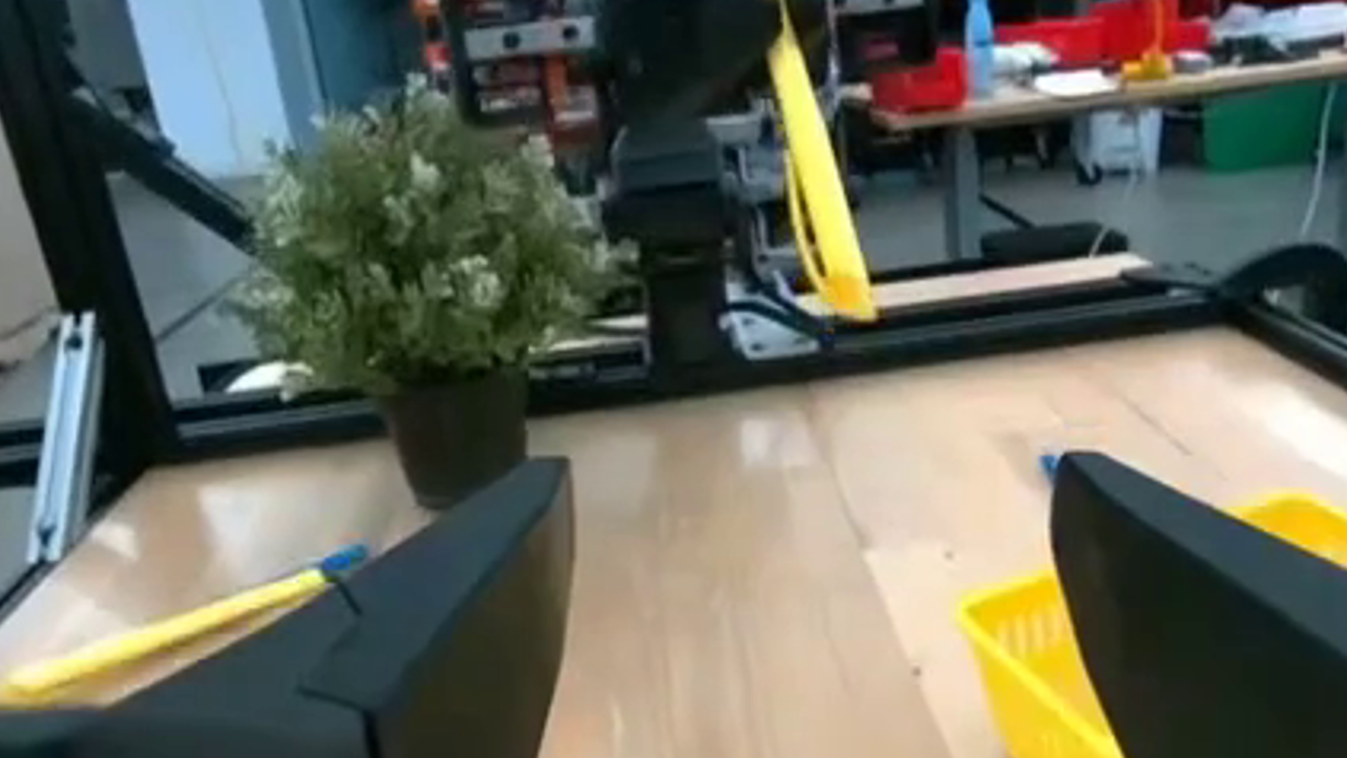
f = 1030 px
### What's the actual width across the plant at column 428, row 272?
Roughly 16.8 centimeters

